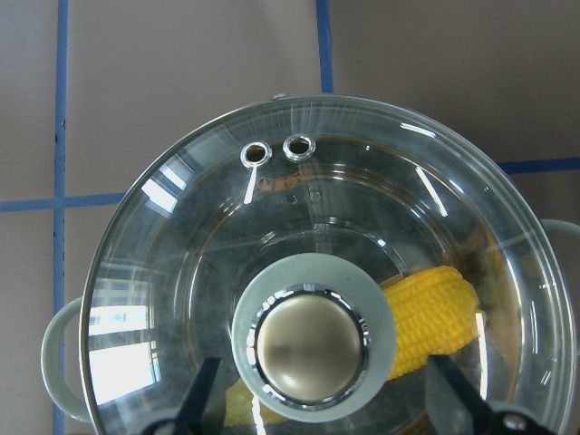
gripper tip distance to the knob = 18 mm
